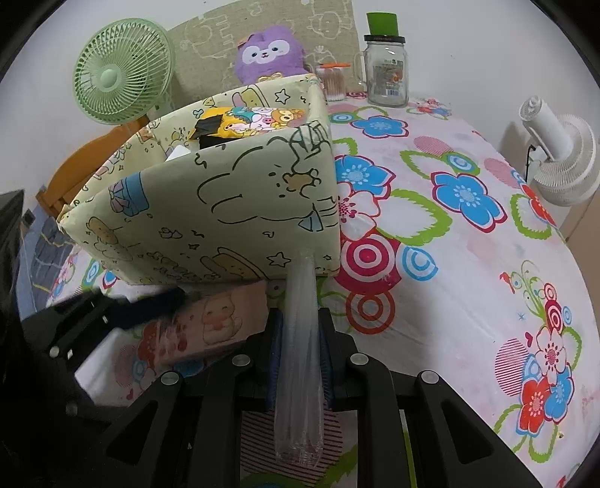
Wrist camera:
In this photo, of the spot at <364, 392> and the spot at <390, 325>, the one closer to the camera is the spot at <364, 392>.
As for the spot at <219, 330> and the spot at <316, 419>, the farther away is the spot at <219, 330>.
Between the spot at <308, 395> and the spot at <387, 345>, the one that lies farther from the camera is the spot at <387, 345>.
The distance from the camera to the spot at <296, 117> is 13.2 centimetres.
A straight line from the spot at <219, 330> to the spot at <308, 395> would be 7.1 centimetres long.
